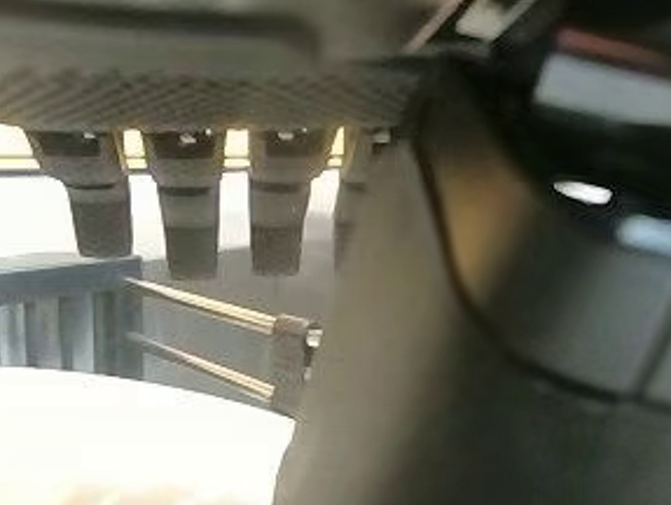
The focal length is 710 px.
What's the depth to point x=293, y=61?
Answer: about 2.5 in
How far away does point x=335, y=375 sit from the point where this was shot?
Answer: about 2.6 in
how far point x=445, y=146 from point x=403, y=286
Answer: about 0.4 in
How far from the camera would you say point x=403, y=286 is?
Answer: about 2.3 in
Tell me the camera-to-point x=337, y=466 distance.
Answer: about 2.5 in
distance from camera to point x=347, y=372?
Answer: about 2.5 in
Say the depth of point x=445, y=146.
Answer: about 2.2 in
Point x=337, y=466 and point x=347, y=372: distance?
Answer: about 0.3 in
